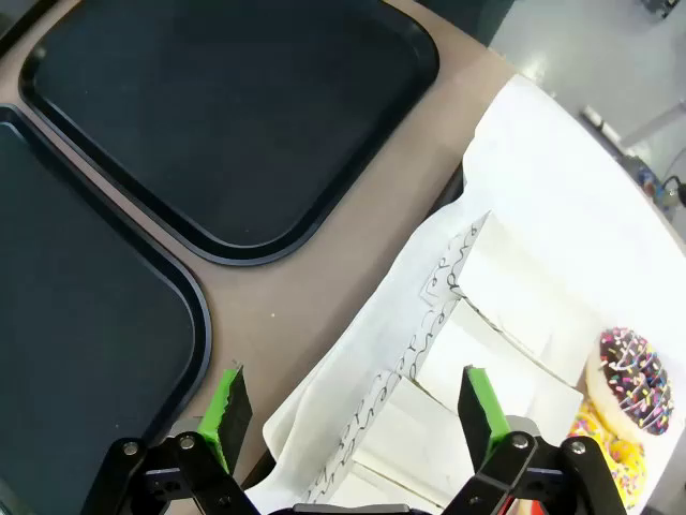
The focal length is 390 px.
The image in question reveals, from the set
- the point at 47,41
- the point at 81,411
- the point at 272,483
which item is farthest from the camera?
the point at 47,41

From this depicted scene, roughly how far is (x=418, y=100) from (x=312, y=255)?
0.151 meters

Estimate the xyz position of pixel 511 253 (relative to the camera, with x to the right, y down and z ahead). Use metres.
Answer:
(0.104, -0.007, 0.225)

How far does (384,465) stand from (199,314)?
0.146 meters

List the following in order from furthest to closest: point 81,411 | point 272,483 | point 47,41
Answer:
point 47,41 → point 81,411 → point 272,483

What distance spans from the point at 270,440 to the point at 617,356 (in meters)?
0.224

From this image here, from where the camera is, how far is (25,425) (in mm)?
204

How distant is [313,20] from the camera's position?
0.290 meters

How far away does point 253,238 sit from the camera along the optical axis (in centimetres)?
25.1

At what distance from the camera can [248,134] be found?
10.41 inches

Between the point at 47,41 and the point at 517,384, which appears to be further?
the point at 47,41

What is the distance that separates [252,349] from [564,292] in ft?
0.705

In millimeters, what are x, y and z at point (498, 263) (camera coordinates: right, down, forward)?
(93, -1, 220)

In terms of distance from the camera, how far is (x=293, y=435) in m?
0.188

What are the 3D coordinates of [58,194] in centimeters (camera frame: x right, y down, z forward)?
(-22.0, -5.4, 23.8)

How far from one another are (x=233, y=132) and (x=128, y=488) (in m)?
0.246

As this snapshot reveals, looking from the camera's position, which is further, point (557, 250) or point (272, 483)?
point (557, 250)

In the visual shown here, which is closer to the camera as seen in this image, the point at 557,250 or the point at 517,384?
the point at 517,384

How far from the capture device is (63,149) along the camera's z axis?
0.244 m

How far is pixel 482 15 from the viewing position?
0.320 metres

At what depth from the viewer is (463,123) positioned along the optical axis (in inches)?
11.35

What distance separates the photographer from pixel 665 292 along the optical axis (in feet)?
0.837

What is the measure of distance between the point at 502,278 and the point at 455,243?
3.6 centimetres
